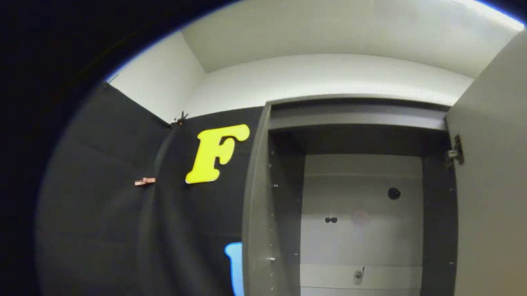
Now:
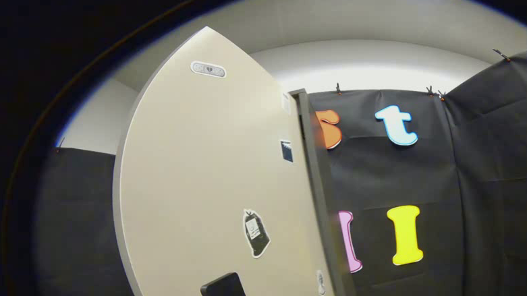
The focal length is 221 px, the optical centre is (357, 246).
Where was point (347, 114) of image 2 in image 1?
hidden
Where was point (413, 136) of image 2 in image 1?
hidden
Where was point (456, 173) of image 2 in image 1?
hidden
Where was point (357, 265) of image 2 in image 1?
out of view
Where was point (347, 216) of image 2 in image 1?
hidden
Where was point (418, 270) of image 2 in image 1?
out of view
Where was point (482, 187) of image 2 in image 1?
out of view
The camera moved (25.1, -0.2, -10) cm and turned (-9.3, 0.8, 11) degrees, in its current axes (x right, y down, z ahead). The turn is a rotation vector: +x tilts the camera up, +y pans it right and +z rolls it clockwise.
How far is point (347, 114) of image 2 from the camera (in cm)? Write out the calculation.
In image 1: hidden, so can't triangulate
Depth by eye ≈ 89.0 cm
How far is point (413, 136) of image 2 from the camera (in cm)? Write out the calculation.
In image 1: hidden, so can't triangulate
Depth by eye ≈ 93.7 cm
